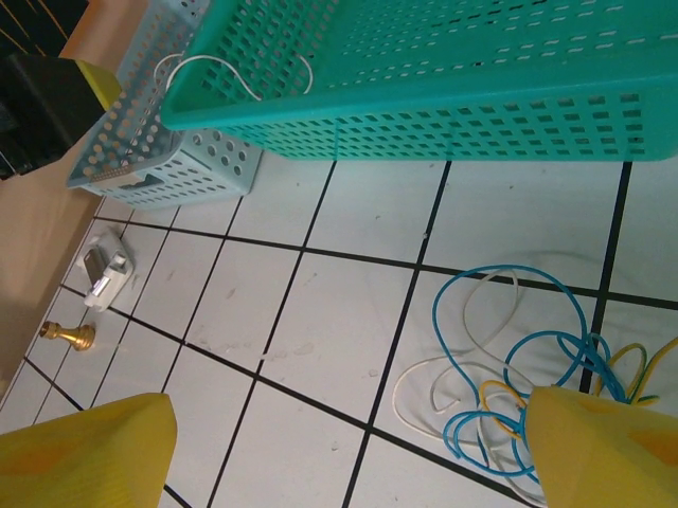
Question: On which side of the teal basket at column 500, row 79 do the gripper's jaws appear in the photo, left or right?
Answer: left

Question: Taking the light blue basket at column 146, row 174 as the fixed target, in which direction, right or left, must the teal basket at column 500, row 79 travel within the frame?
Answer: left

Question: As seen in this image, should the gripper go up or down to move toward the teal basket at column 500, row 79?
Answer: up

